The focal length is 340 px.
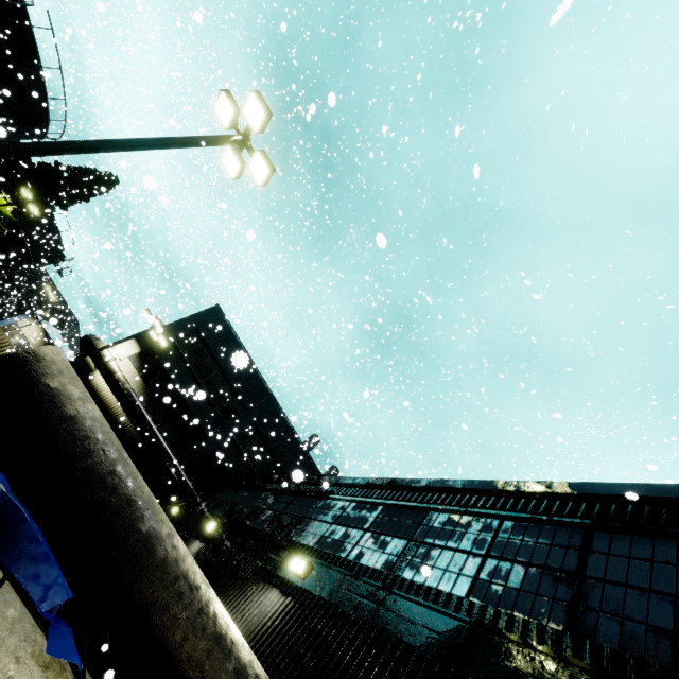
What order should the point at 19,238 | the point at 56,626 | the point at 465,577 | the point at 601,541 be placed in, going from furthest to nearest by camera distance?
the point at 19,238
the point at 56,626
the point at 465,577
the point at 601,541

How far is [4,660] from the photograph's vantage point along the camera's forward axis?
172 inches

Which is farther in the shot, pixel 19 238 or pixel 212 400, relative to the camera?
pixel 19 238

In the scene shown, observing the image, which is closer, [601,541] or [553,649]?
[553,649]

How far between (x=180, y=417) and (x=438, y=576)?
826 inches

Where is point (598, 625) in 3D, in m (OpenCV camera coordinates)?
(2.56, 2.83, 3.36)

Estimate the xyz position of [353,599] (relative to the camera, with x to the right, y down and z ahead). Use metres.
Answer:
(0.22, 3.96, 5.16)

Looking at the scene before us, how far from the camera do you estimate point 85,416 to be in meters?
4.12

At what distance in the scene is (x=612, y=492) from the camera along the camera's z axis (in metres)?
4.29

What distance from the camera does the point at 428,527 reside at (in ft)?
19.5

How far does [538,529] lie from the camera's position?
4711 millimetres

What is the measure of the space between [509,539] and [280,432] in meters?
22.4

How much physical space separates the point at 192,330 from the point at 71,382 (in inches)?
844

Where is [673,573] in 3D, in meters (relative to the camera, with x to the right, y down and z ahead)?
(3.36, 2.35, 3.42)

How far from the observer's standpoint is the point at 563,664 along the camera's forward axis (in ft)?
10.2

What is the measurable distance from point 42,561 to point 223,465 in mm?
17365

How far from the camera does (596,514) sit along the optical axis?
429 cm

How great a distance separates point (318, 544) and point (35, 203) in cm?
3988

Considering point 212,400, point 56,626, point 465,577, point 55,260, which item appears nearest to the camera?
point 465,577

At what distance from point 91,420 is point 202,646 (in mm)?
2985

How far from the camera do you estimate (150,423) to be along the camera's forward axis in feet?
65.1

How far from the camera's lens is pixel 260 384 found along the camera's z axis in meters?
26.0

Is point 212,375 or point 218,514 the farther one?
point 212,375
